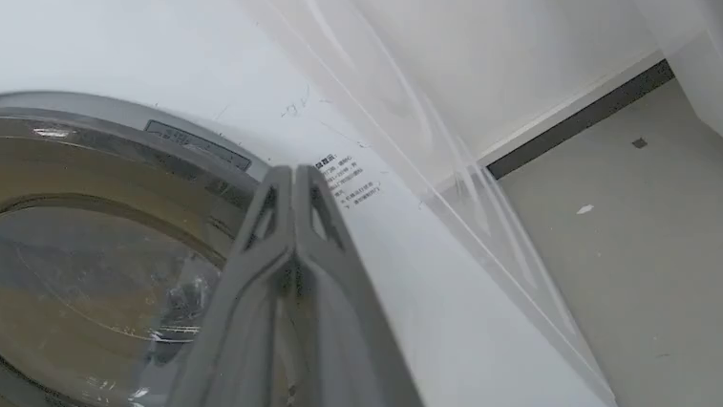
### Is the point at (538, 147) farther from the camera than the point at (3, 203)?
yes

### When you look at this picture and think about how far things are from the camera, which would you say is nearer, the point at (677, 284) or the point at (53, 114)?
the point at (53, 114)

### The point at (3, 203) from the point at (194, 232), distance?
roughly 16.4 cm

